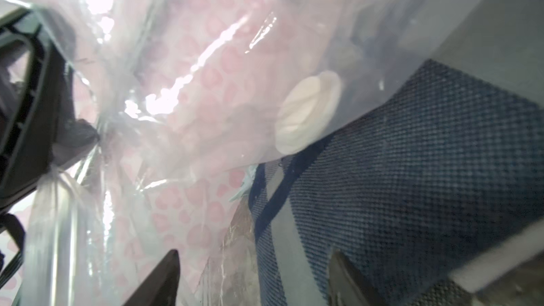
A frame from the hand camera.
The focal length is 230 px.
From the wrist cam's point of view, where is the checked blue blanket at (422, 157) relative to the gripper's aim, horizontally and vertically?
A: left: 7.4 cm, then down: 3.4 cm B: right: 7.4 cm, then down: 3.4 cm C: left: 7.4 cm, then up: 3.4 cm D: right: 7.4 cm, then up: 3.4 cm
D

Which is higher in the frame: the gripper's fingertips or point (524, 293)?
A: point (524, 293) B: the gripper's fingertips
B

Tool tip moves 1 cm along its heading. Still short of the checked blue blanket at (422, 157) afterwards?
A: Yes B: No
A

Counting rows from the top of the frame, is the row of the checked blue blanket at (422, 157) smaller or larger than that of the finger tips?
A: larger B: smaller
B

